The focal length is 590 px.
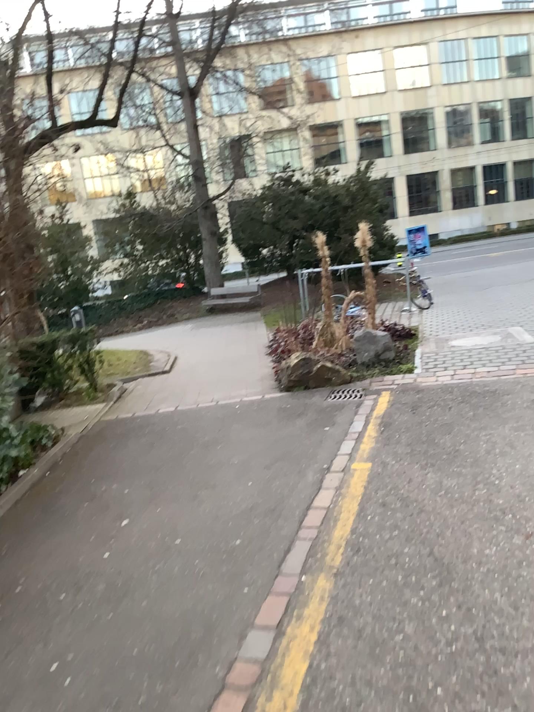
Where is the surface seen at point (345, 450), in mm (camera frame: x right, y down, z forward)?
(605, 783, 4508)

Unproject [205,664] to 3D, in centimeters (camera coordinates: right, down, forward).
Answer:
(-23, 123, 229)

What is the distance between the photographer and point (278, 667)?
2.22m

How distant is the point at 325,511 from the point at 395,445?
3.85ft

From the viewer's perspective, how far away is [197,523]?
11.7ft

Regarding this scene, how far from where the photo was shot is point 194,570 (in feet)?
9.87

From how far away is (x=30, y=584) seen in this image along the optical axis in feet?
10.1

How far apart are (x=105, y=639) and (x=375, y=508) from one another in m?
1.64

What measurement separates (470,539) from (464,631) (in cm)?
71

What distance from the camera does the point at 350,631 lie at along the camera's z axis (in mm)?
2359

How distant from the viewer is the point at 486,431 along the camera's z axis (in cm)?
444

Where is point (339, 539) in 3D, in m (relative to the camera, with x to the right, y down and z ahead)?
(0.39, 1.02, 3.13)

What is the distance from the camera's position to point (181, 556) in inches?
125

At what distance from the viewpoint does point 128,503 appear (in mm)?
4012

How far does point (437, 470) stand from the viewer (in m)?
3.86

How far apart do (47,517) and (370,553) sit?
2207 millimetres
